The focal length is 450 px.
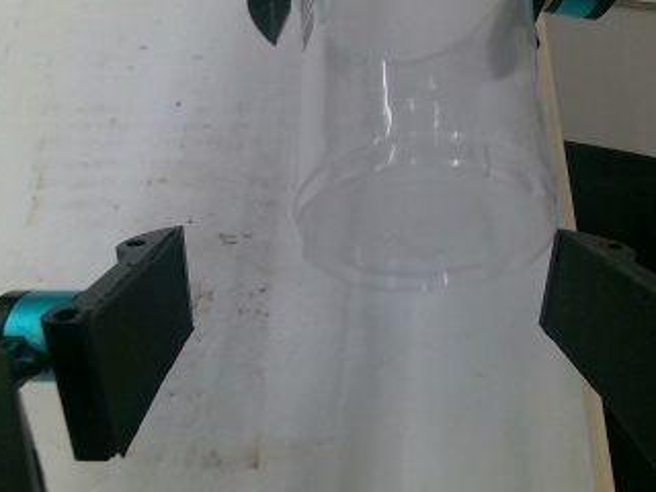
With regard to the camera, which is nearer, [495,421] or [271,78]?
[495,421]

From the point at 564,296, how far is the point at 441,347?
0.343ft

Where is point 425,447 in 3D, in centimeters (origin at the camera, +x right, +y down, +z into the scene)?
(4.1, 8.4, 18.5)

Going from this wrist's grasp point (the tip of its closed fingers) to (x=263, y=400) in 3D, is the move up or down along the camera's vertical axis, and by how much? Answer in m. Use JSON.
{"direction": "down", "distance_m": 0.059}

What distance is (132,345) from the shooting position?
7.9 centimetres

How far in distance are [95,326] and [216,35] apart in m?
0.233

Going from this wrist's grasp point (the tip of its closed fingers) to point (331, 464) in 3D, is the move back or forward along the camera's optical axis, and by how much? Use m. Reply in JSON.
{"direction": "forward", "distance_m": 0.069}

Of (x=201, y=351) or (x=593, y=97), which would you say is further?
(x=593, y=97)

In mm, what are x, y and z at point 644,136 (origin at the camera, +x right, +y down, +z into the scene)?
(744, -258, 1041)

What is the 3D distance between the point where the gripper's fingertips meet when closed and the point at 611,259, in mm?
54

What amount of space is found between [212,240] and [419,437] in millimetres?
128

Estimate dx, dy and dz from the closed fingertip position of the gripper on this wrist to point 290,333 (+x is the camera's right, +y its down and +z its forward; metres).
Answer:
(-0.026, 0.032, 0.086)

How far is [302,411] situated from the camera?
189mm

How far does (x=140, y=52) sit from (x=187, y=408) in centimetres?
19.5

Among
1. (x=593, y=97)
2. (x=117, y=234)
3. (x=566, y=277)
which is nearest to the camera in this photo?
(x=566, y=277)

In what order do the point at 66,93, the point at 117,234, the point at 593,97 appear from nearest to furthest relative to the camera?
1. the point at 117,234
2. the point at 66,93
3. the point at 593,97

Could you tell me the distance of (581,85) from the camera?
43.10 inches

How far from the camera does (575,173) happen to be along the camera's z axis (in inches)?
15.91

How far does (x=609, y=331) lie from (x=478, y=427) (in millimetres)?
120

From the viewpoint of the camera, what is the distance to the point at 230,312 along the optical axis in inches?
7.96

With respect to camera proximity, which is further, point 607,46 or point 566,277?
point 607,46

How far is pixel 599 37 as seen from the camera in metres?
1.149

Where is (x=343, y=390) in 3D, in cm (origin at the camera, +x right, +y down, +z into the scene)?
(0.7, 6.2, 19.2)

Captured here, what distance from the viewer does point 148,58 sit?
0.817ft

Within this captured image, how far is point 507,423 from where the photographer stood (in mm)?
189

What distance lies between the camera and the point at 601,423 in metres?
0.190

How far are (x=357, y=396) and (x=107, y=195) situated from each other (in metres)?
0.155
